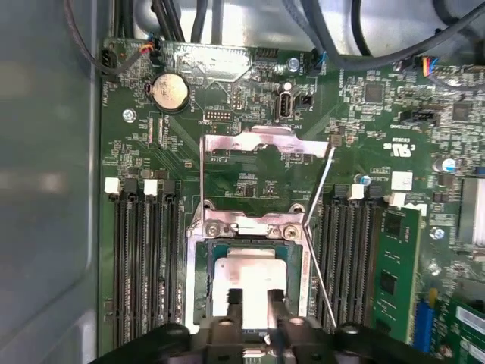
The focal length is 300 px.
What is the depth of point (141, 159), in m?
0.176
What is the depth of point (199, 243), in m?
0.180
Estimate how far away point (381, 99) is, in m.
0.184
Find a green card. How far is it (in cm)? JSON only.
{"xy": [398, 280], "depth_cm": 16.6}
